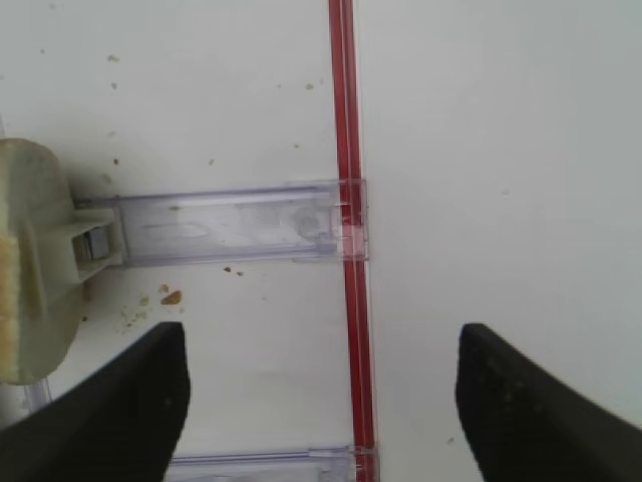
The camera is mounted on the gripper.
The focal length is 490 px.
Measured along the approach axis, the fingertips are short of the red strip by 5.1 inches.
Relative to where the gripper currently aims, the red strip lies 0.4 inches to the right and 3.1 inches up.
